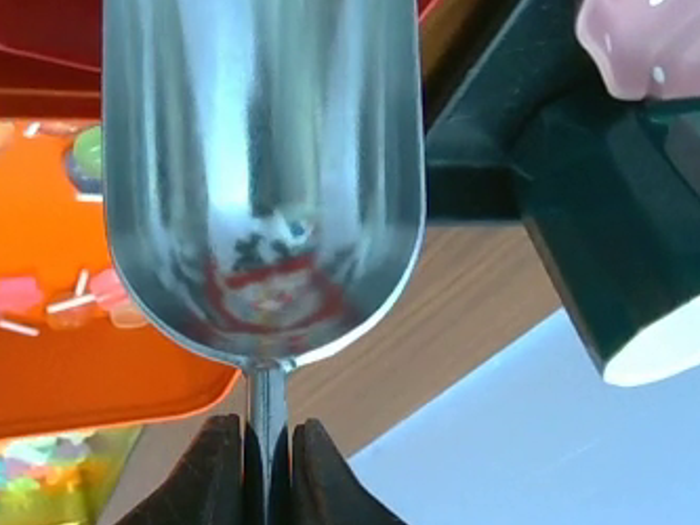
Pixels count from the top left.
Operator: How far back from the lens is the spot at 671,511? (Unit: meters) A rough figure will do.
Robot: 0.52 m
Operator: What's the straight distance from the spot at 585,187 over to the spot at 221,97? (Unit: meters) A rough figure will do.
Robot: 0.25 m
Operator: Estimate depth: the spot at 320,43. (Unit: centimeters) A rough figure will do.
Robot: 12 cm
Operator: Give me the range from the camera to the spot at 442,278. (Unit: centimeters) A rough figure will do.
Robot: 47 cm
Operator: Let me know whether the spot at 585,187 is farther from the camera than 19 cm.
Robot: yes
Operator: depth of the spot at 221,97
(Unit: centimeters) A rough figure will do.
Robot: 11 cm
